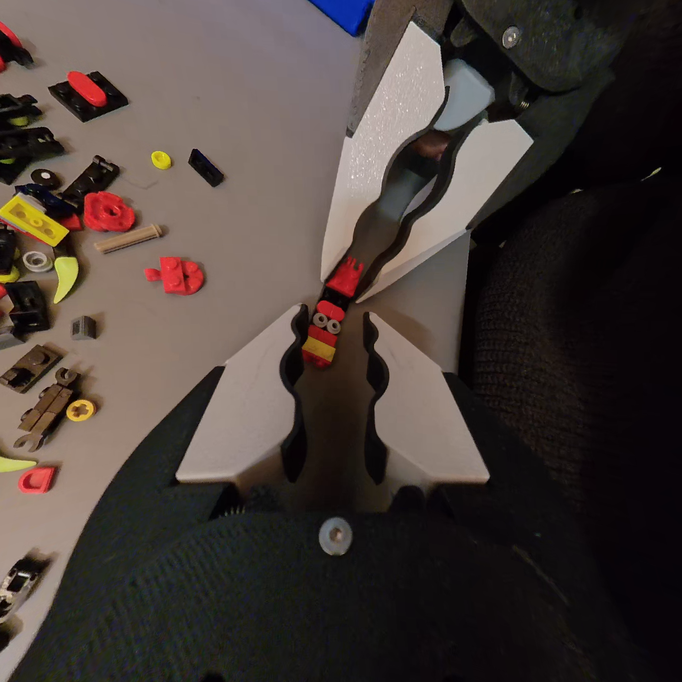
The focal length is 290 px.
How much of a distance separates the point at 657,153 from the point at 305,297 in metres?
0.294

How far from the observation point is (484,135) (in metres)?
0.117

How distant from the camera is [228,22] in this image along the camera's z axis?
7.00 inches

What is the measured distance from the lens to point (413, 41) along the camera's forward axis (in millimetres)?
104

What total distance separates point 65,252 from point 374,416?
13.4cm

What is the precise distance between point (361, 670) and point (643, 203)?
284 mm

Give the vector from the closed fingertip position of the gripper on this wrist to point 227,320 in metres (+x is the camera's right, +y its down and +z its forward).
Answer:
(-0.054, 0.005, -0.016)

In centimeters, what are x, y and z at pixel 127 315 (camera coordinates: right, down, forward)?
(-8.9, -1.1, 12.0)

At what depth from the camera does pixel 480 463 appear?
66 mm

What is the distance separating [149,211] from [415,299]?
0.504 ft

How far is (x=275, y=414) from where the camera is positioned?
7.8 centimetres

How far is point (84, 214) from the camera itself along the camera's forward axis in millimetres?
116

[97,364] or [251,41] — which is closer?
[97,364]

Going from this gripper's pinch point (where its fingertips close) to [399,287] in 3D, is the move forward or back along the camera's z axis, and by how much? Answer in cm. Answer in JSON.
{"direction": "forward", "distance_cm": 3.4}

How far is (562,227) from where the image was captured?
0.690 ft

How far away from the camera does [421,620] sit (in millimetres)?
41

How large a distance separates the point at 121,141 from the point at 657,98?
0.340 meters

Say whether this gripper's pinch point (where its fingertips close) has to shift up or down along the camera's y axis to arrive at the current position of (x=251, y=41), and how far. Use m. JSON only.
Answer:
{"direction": "up", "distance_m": 0.176}

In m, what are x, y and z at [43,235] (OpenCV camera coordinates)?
(-0.111, -0.039, 0.106)

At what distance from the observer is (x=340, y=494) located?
14.0cm

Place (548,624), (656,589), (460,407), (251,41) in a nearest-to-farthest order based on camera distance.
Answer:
(548,624), (460,407), (656,589), (251,41)

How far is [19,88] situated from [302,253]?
0.444 ft

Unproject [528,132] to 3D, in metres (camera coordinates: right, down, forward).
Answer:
(0.077, -0.085, 0.117)

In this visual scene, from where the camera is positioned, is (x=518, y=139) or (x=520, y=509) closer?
(x=520, y=509)

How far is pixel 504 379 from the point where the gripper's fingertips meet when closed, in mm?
99

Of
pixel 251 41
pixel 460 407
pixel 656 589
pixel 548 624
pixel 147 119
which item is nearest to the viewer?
pixel 548 624

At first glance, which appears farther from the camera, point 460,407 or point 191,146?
point 191,146
